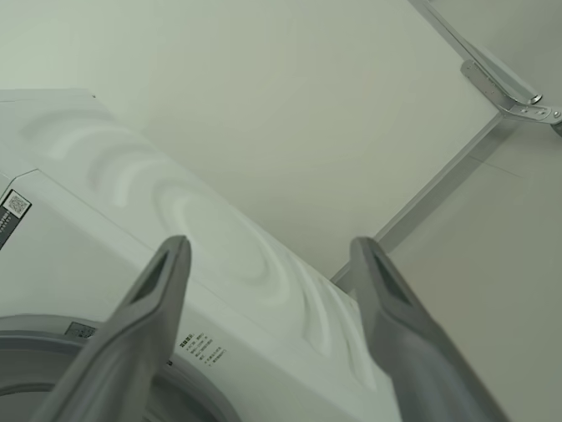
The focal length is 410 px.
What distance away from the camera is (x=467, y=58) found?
861mm

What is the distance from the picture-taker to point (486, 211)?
81.8 cm

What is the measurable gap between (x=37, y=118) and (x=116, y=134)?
0.141 m

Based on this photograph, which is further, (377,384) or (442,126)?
(442,126)

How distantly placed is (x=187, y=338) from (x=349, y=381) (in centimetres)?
20.7

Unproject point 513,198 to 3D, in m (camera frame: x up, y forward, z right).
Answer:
(0.023, 0.783, 0.427)

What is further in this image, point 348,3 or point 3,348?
point 348,3

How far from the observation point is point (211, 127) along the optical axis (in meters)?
0.847

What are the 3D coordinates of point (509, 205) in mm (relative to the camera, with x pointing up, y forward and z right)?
(10, 778, 417)

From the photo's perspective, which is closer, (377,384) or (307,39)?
(377,384)

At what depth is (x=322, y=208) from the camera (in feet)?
3.068

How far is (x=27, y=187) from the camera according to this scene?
32.6cm

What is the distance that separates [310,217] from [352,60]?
0.342 m

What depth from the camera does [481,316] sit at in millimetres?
668

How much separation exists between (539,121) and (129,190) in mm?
751

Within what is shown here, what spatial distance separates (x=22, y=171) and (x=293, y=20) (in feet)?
2.031

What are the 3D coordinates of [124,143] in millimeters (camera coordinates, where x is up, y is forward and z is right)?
(93, 553, -216)

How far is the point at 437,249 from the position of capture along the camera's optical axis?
0.869 m

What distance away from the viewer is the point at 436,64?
856mm

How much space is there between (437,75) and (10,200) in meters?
0.811

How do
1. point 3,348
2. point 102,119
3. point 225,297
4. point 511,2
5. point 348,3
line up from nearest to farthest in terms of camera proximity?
point 3,348, point 225,297, point 102,119, point 348,3, point 511,2

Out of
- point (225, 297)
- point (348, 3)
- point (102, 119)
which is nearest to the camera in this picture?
point (225, 297)

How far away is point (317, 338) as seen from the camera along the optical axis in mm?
520
